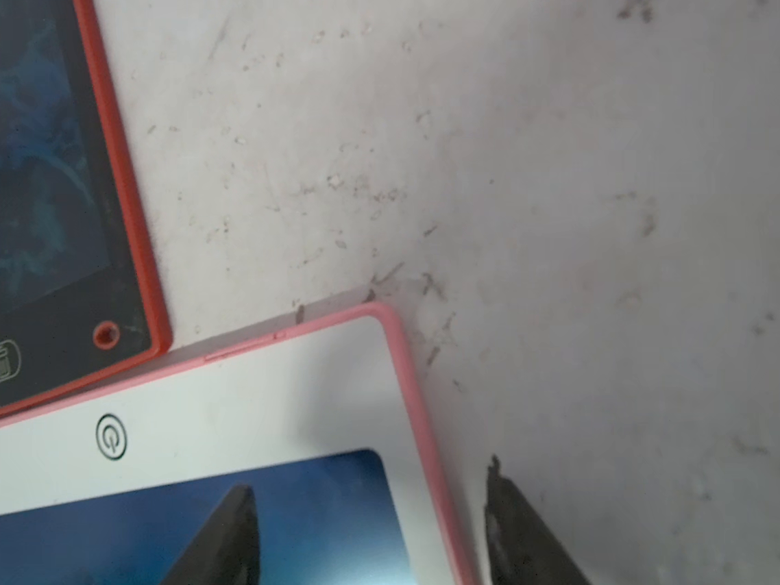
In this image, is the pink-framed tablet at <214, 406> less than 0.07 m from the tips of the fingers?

Yes

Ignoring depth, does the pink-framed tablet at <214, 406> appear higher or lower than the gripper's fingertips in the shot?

Higher

